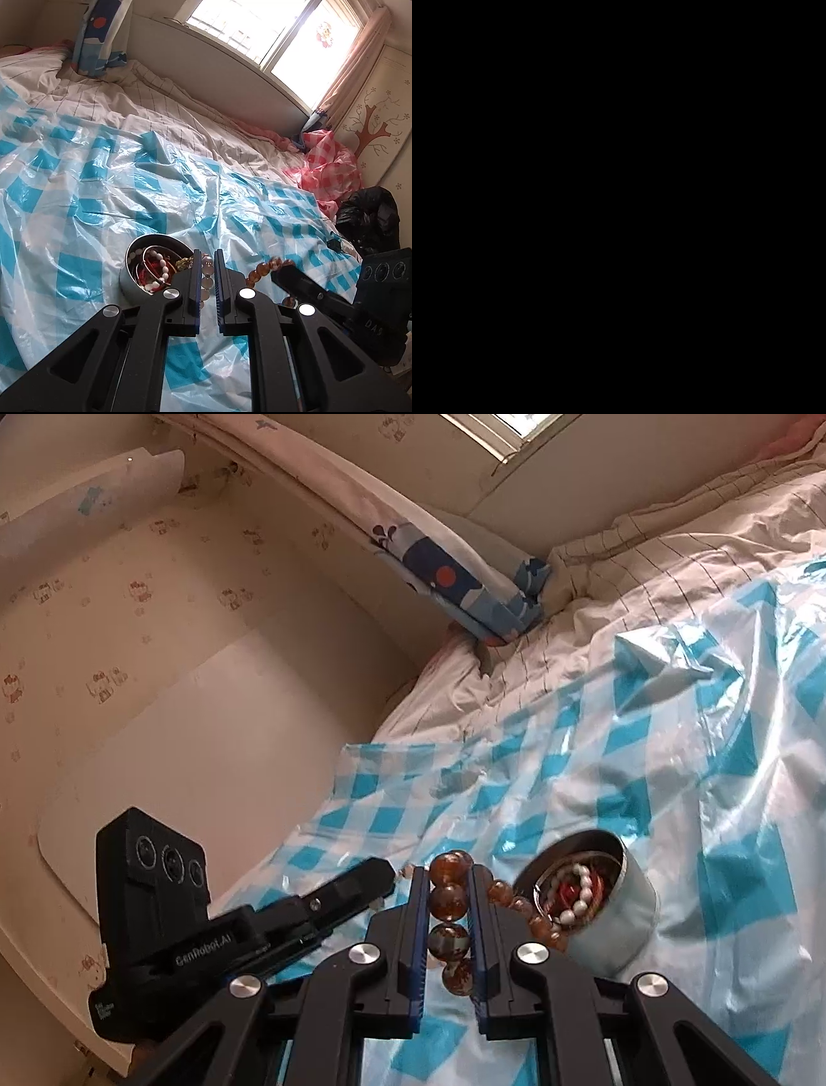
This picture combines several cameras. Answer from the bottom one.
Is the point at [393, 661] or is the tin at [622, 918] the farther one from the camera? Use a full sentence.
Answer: Comparing the tin at [622, 918] and the point at [393, 661], the more distant object is the point at [393, 661].
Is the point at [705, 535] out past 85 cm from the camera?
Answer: No.
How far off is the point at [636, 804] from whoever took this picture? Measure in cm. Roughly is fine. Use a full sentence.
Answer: The point at [636, 804] has a depth from the camera of 27 cm.
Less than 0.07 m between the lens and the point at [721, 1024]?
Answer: No.
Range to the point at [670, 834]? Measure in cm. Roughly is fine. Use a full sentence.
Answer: From the viewpoint of this photo, the point at [670, 834] is 22 cm away.
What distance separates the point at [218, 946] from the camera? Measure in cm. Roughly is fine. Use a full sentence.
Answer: The z-distance from the camera to the point at [218, 946] is 11 cm.
